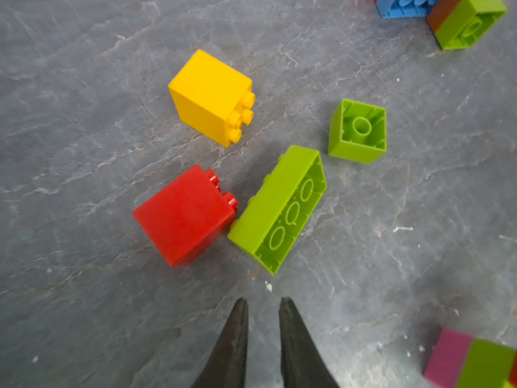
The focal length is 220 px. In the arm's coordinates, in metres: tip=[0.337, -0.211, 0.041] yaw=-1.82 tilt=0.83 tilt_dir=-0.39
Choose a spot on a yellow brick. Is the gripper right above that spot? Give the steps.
Yellow brick: pixel (212, 94)
Where the gripper would land: (254, 308)
Error right in the image ≈ -0.030 m
Error up in the image ≈ 0.110 m
Image right, in the arm's axes = (cos(yaw), sin(yaw)) = (cos(-1.82), sin(-1.82)) = (-0.247, -0.969)
Image up, in the arm's axes = (-sin(yaw), cos(yaw)) = (0.969, -0.247)
Move = error right × image right + error up × image up = -0.030 × (-0.247, -0.969) + 0.110 × (0.969, -0.247) = (0.114, 0.002) m
New position = tip + move = (0.337, -0.211) + (0.114, 0.002) = (0.451, -0.209) m
Distance to move = √(0.114² + 0.002²) = 0.114 m
Lined up (within 0.02 m)? 0.114 ≥ 0.02, so no
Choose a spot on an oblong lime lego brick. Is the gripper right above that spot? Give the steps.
Oblong lime lego brick: pixel (266, 231)
Where the gripper would land: (254, 308)
Error right in the image ≈ 0.001 m
Error up in the image ≈ 0.035 m
Image right, in the arm's axes = (cos(yaw), sin(yaw)) = (cos(-1.82), sin(-1.82)) = (-0.247, -0.969)
Image up, in the arm's axes = (-sin(yaw), cos(yaw)) = (0.969, -0.247)
Move = error right × image right + error up × image up = 0.001 × (-0.247, -0.969) + 0.035 × (0.969, -0.247) = (0.034, -0.010) m
New position = tip + move = (0.337, -0.211) + (0.034, -0.010) = (0.371, -0.221) m
Distance to move = √(0.034² + (-0.010)²) = 0.035 m
Lined up (within 0.02 m)? 0.035 ≥ 0.02, so no
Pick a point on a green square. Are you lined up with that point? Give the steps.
Green square: pixel (358, 143)
Where the gripper would land: (254, 308)
Error right in the image ≈ 0.068 m
Error up in the image ≈ 0.096 m
Image right, in the arm's axes = (cos(yaw), sin(yaw)) = (cos(-1.82), sin(-1.82)) = (-0.247, -0.969)
Image up, in the arm's axes = (-sin(yaw), cos(yaw)) = (0.969, -0.247)
Move = error right × image right + error up × image up = 0.068 × (-0.247, -0.969) + 0.096 × (0.969, -0.247) = (0.076, -0.090) m
New position = tip + move = (0.337, -0.211) + (0.076, -0.090) = (0.413, -0.301) m
Distance to move = √(0.076² + (-0.090)²) = 0.118 m
Lined up (within 0.02 m)? 0.118 ≥ 0.02, so no
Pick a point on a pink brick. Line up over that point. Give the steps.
Pink brick: pixel (442, 372)
Where the gripper would land: (254, 308)
Error right in the image ≈ 0.106 m
Error up in the image ≈ -0.031 m
Image right, in the arm's axes = (cos(yaw), sin(yaw)) = (cos(-1.82), sin(-1.82)) = (-0.247, -0.969)
Image up, in the arm's axes = (-sin(yaw), cos(yaw)) = (0.969, -0.247)
Move = error right × image right + error up × image up = 0.106 × (-0.247, -0.969) + (-0.031) × (0.969, -0.247) = (-0.056, -0.095) m
New position = tip + move = (0.337, -0.211) + (-0.056, -0.095) = (0.281, -0.306) m
Distance to move = √((-0.056)² + (-0.095)²) = 0.110 m
Lined up to begin with (within 0.02 m)? 0.110 ≥ 0.02, so no
